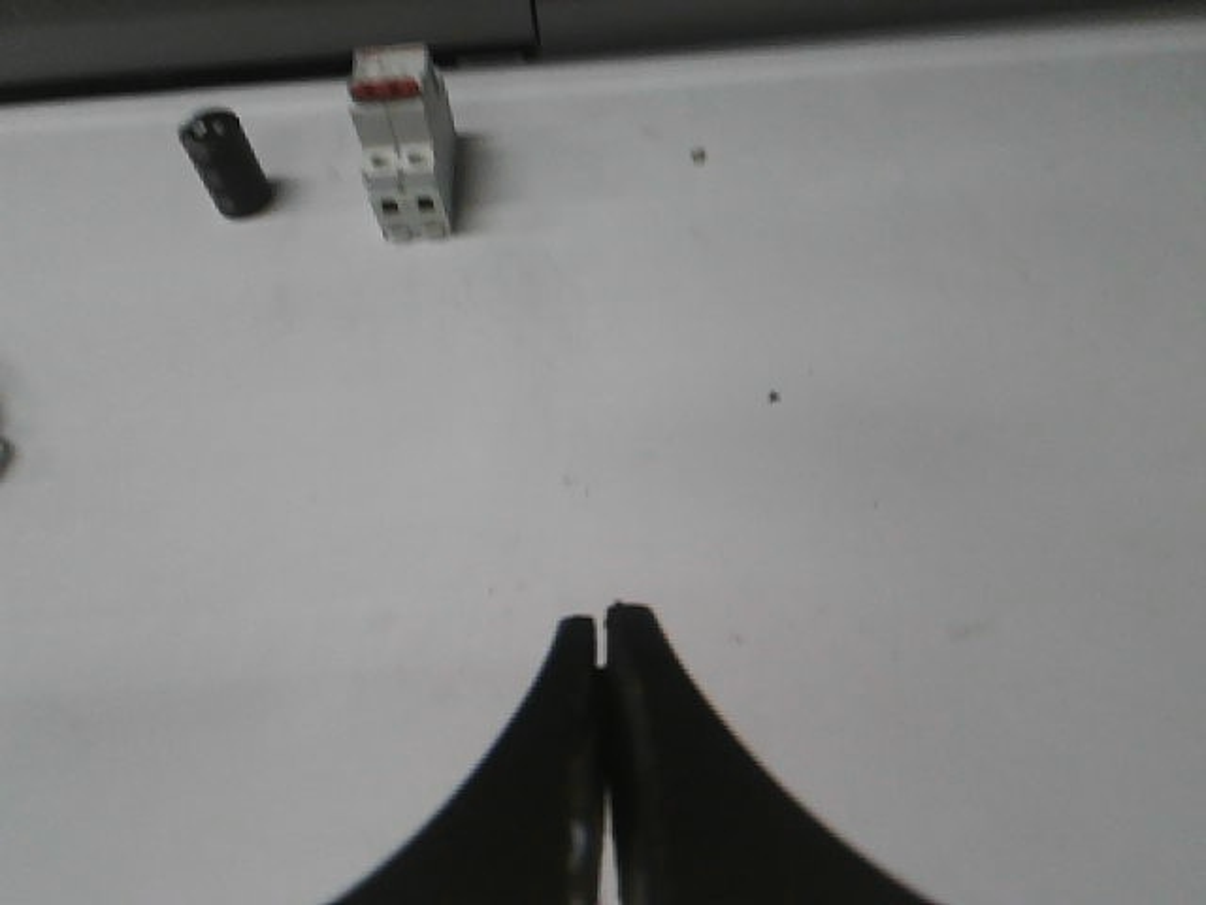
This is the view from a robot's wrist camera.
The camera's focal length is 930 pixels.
Question: A robot computes the horizontal offset from the dark cylinder at (219, 151) to the white breaker in image pixels, with x increasing rightward. Is that offset positive or negative?
Answer: positive

Question: Which way should a wrist camera swing, right or left, to re-center its view from the white breaker to the dark cylinder at (219, 151)?
Answer: left

